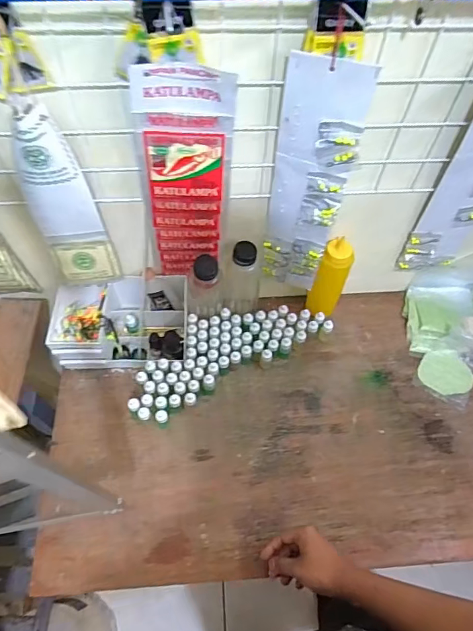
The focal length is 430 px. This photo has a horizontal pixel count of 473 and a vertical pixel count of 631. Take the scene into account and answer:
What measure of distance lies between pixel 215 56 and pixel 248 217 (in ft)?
0.846

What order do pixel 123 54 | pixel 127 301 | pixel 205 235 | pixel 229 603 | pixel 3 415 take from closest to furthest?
pixel 3 415 < pixel 123 54 < pixel 205 235 < pixel 127 301 < pixel 229 603

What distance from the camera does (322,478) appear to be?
721 mm

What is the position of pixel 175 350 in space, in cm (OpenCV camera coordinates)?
(-11.1, 6.4, 78.2)

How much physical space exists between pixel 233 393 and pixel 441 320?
0.429m

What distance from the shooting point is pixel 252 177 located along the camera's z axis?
82.5 centimetres

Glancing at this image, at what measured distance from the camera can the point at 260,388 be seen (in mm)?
803

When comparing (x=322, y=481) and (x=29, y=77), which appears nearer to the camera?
(x=29, y=77)

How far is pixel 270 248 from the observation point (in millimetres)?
727

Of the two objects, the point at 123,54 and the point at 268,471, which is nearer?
the point at 123,54

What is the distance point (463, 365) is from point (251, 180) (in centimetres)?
53.2

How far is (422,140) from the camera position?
593mm

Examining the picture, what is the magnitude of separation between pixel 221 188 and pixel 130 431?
0.441m

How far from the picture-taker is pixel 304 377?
0.818 meters

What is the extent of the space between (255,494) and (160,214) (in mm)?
467

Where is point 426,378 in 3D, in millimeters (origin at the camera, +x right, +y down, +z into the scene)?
(356, 118, 810)

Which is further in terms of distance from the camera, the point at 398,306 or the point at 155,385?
the point at 398,306

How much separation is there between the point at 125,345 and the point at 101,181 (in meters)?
0.323

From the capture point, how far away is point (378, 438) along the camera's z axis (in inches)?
29.62

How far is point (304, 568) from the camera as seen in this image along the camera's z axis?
583 millimetres

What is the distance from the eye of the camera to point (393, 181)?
0.650 m

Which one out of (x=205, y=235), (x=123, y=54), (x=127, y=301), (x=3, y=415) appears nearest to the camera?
(x=3, y=415)

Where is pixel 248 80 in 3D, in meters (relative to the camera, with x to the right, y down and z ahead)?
(0.014, -0.272, 0.501)
